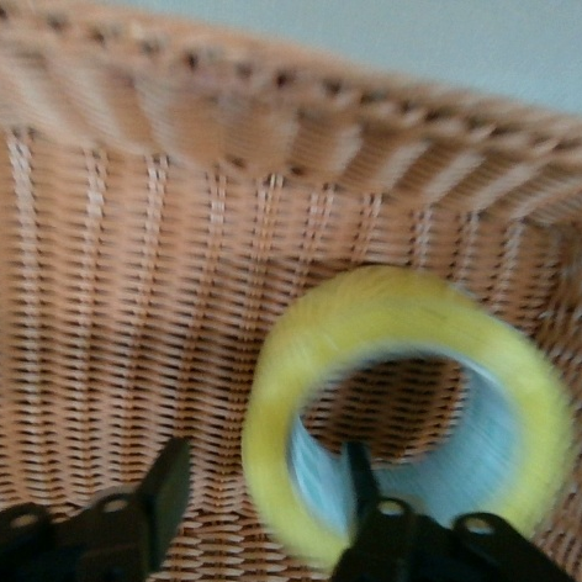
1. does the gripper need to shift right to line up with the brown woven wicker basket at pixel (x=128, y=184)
No
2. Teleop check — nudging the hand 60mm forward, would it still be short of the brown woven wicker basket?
No
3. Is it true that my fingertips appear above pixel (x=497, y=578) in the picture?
Yes.
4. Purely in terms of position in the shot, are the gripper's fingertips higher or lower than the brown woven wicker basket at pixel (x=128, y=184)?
In the shot, the gripper's fingertips appear lower than the brown woven wicker basket at pixel (x=128, y=184).
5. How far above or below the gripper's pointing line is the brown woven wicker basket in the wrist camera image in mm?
In the tool frame, the up-or-down offset from the tool line to the brown woven wicker basket is 105mm up.
